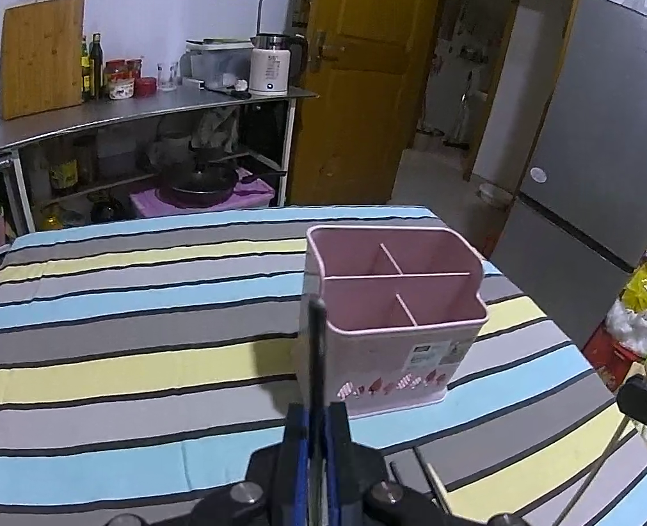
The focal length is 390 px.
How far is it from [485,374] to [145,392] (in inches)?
13.79

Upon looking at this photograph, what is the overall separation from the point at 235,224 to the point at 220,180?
3.082 ft

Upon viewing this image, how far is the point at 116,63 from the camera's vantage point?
122.6cm

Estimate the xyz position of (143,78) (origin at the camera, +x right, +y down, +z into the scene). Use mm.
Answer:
(-689, -746, 1311)

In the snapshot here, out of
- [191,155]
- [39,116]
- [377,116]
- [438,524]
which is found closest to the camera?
[438,524]

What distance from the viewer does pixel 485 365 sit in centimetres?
40.7

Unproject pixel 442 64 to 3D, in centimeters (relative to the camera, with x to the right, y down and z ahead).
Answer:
(117.5, -201.0, 345.3)

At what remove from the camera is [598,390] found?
0.386 meters

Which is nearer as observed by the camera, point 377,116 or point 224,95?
point 224,95

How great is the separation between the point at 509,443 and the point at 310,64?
1563 millimetres

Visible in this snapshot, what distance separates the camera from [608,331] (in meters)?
1.168

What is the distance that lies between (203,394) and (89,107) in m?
1.235

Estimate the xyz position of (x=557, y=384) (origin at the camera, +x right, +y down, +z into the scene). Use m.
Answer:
(0.280, 0.135, 0.392)

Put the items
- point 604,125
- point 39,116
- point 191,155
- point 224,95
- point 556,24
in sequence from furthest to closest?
point 556,24, point 191,155, point 224,95, point 39,116, point 604,125

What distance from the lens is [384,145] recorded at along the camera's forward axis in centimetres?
213.7

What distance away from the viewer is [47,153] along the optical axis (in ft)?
3.724

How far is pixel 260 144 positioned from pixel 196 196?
49.5 cm

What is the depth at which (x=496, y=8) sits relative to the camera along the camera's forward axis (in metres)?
2.797

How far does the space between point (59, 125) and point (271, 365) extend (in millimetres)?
1062

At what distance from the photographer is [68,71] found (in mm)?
1086

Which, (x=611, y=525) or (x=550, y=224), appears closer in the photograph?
(x=611, y=525)

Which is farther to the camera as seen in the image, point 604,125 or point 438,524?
point 604,125

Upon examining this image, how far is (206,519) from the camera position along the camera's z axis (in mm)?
65
